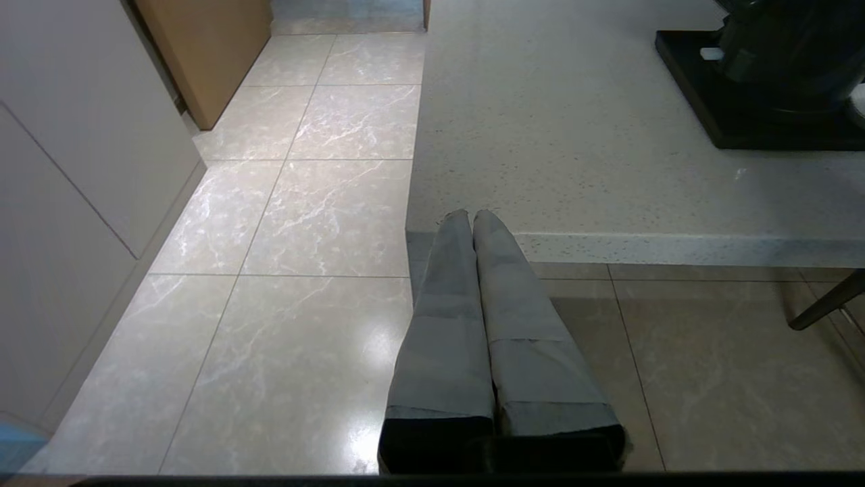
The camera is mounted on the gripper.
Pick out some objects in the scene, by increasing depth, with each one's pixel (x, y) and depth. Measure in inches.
1. black kettle: [782, 61]; 16.7 in
2. black tray: [727, 128]; 17.2 in
3. white cabinet: [61, 268]; 43.7 in
4. white cabinet: [78, 75]; 45.3 in
5. brown wooden door: [208, 47]; 74.2 in

